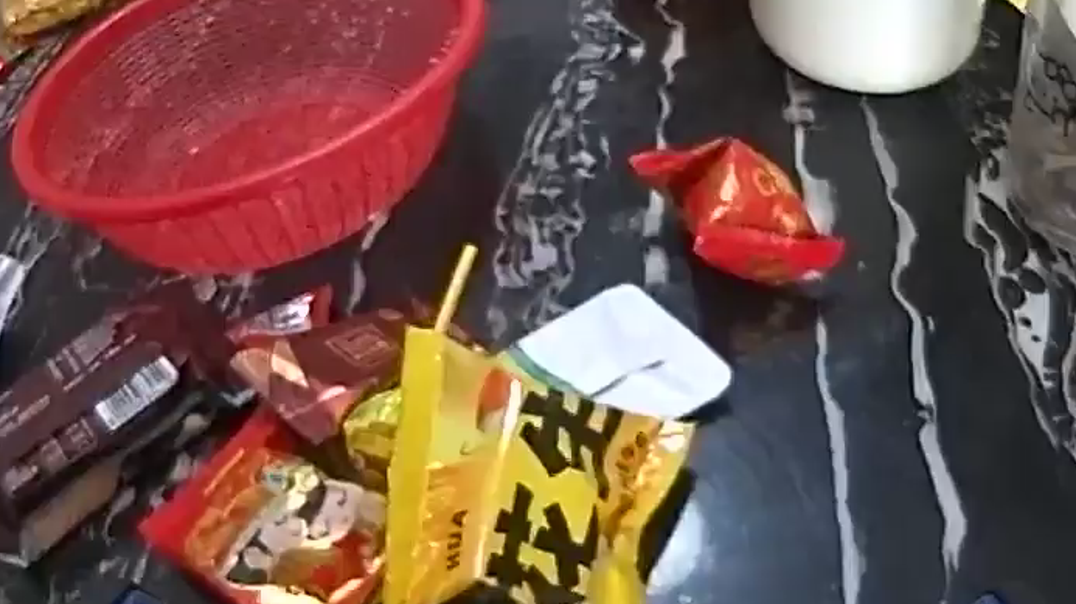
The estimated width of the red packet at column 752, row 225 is 5.4 centimetres.
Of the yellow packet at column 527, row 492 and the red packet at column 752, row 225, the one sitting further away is the red packet.
